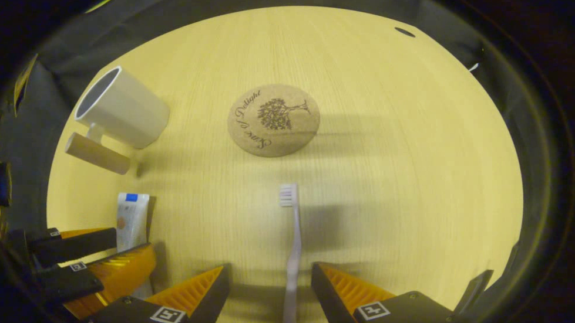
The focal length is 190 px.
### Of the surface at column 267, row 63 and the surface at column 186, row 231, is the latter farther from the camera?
no

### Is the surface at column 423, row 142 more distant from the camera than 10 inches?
no

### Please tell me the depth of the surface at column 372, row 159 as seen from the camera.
6.6 inches

